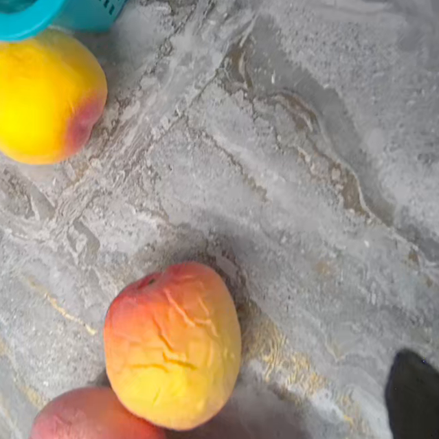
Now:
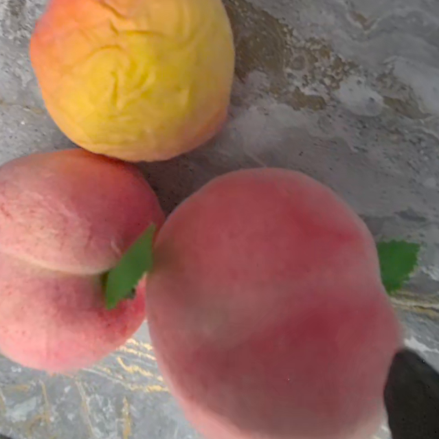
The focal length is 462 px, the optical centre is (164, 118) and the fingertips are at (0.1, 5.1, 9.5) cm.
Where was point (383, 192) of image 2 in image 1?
out of view
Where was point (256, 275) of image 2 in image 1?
out of view
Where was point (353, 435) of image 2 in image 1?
out of view
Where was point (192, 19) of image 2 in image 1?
[214, 356]
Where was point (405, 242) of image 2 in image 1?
out of view
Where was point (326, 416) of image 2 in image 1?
out of view
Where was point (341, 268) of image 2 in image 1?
out of view
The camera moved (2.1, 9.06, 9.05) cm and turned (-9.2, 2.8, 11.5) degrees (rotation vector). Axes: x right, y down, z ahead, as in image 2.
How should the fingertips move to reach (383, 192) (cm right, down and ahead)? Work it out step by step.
Same point in image 1: out of view, so can't triangulate
Depth by eye ≈ 17.4 cm
Right of the camera ≈ 8.3 cm
Down from the camera ≈ 2.6 cm
Offset = (right, down, depth) − fingertips = (8.3, 2.6, 17.4) − (0.1, 5.1, 9.5) = (8.2, -2.5, 7.9) cm
If I closed now, would that point be between the fingertips? no
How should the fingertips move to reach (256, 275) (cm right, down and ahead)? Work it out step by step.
Same point in image 1: out of view, so can't triangulate
Depth by eye ≈ 11.9 cm
Right of the camera ≈ 2.4 cm
Down from the camera ≈ 3.8 cm
Offset = (right, down, depth) − fingertips = (2.4, 3.8, 11.9) − (0.1, 5.1, 9.5) = (2.3, -1.3, 2.4) cm
If I closed now, would that point be between the fingertips? no
